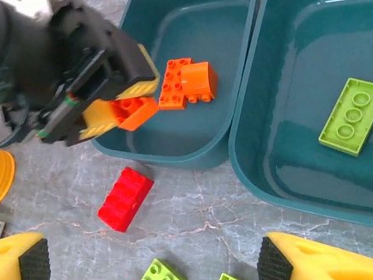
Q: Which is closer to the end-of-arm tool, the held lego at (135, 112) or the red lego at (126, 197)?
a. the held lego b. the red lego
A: a. the held lego
